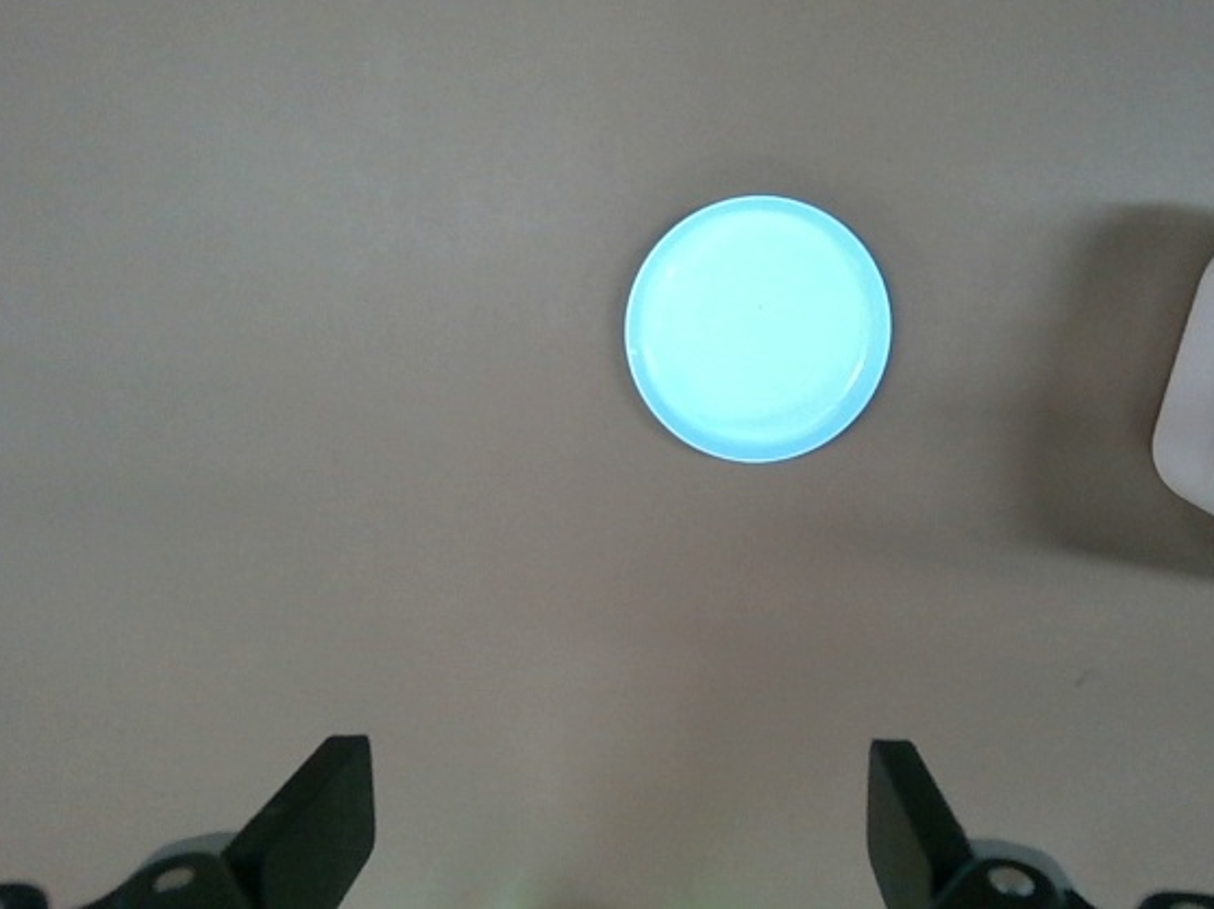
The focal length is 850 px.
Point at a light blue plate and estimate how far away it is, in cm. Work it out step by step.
Location: (760, 318)
Opposite edges: (663, 424), (852, 234)
Size in the image = √((852 − 663)² + (424 − 234)²) = 268 px
Real size ≈ 18.6 cm
Depth = focal length × real size / size in the image = 850 × 18.6 / 268 = 59.0 cm
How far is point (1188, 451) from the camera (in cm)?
54.8
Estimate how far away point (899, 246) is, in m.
0.592
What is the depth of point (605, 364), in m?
0.618
